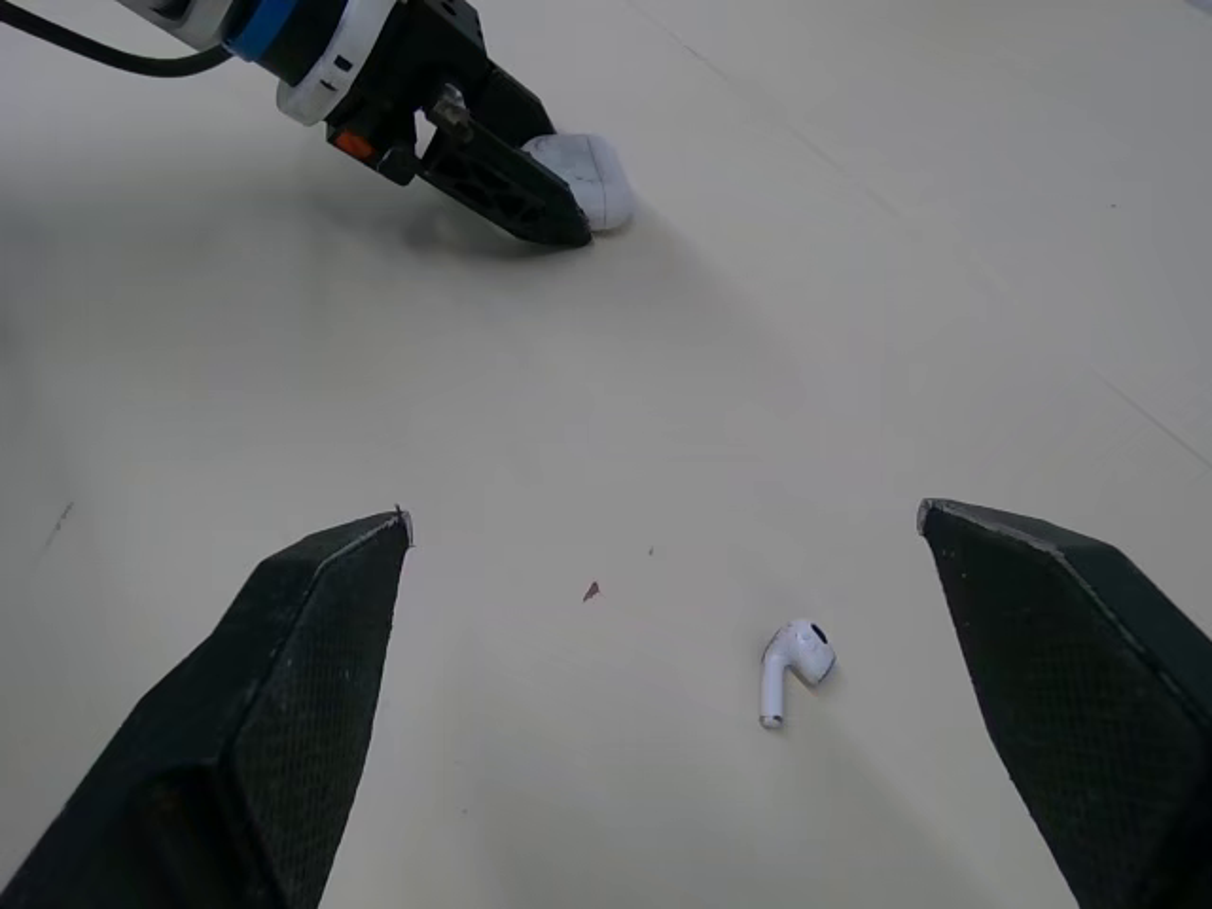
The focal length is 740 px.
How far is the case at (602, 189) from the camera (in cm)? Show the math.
True span ≈ 5.1 cm
Endpoints: (556, 135), (630, 221)
Span in the image = √((630 - 556)² + (221 - 135)²) = 113 px
Distance from the camera = focal length × true span / span in the image = 740 × 5.1 / 113 = 33.4 cm
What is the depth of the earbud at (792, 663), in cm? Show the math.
True span ≈ 2.7 cm
Endpoints: (759, 702), (821, 630)
Span in the image = √((821 - 759)² + (702 - 630)²) = 95 px
Distance from the camera = focal length × true span / span in the image = 740 × 2.7 / 95 = 21.0 cm
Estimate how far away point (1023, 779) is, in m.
0.08
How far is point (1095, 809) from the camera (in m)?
0.07
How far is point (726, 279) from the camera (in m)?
0.32
